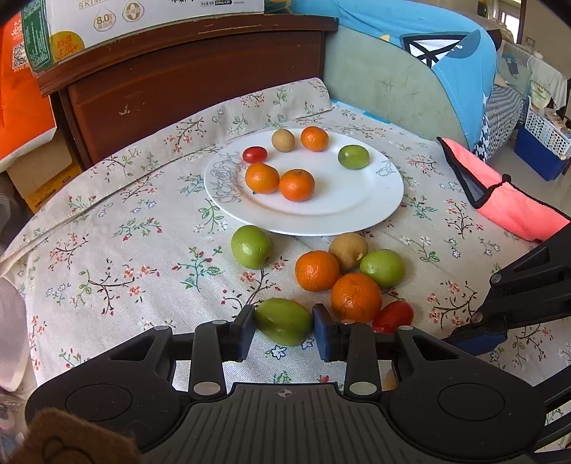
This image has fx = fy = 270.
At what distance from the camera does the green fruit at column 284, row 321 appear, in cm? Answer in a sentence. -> The z-distance from the camera to the green fruit at column 284, row 321 is 13.9 cm.
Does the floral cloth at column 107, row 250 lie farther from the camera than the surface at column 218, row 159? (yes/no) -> No
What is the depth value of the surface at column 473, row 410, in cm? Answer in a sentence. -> Measured from the camera, the surface at column 473, row 410 is 4.2 cm away.
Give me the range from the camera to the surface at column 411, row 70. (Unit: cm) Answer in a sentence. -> The distance between the lens and the surface at column 411, row 70 is 32.7 cm.
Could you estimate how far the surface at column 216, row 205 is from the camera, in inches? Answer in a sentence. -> The range from the camera to the surface at column 216, row 205 is 9.5 in.
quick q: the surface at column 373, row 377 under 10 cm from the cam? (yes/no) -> Yes
